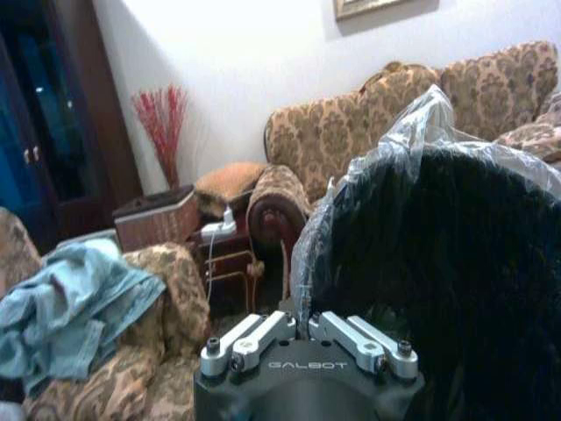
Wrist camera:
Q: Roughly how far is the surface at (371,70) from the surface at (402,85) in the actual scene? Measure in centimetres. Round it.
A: ~33 centimetres.
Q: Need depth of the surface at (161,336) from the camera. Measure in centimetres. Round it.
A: ~99 centimetres.
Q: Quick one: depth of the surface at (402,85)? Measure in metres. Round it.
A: ~2.00 metres.
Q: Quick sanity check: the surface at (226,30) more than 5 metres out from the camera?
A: No.
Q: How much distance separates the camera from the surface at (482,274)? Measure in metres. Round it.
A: ~0.25 metres.
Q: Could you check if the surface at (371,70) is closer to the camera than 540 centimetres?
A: Yes.
